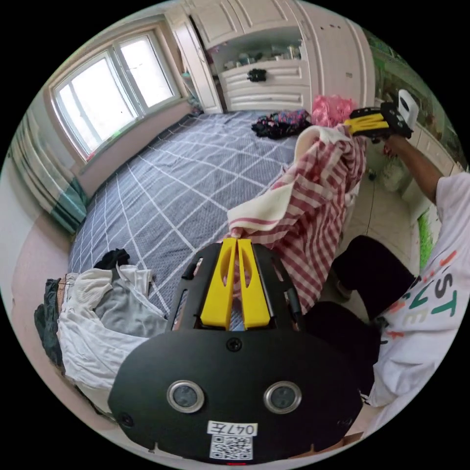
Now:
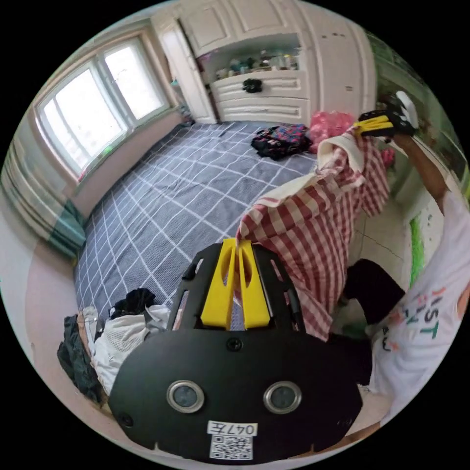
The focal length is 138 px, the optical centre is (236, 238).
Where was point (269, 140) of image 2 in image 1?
[269, 122]
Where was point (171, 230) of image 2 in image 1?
[160, 198]
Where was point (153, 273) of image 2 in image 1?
[135, 237]
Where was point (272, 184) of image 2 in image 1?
[267, 158]
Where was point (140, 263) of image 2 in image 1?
[126, 229]
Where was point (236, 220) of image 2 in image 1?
[223, 186]
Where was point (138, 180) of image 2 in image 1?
[142, 162]
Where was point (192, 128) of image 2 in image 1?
[199, 117]
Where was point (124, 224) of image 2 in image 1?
[121, 198]
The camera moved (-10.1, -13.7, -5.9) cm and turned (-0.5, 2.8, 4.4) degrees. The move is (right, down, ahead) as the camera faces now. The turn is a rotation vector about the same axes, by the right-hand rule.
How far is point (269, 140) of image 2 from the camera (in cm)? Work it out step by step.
In image 1: (269, 122)
Lens distortion: too large to triangulate
Estimated depth ≈ 78.6 cm
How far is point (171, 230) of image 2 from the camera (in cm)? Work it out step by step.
In image 1: (160, 198)
Lens distortion: too large to triangulate
Estimated depth ≈ 67.0 cm
